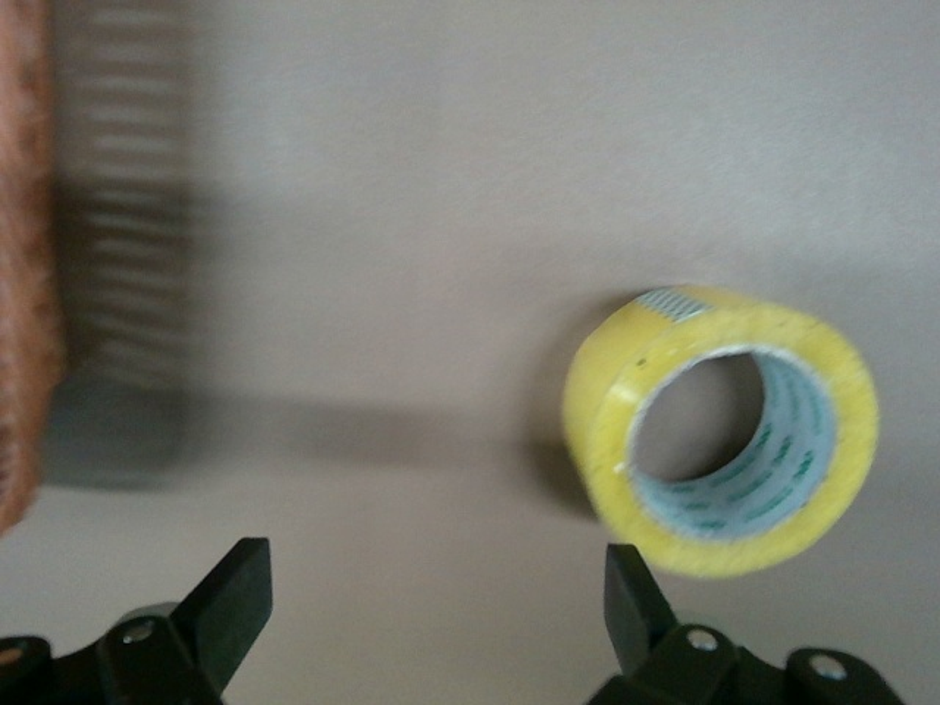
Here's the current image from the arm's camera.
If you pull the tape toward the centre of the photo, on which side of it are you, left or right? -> Left.
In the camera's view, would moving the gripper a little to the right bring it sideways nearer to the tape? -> Yes.
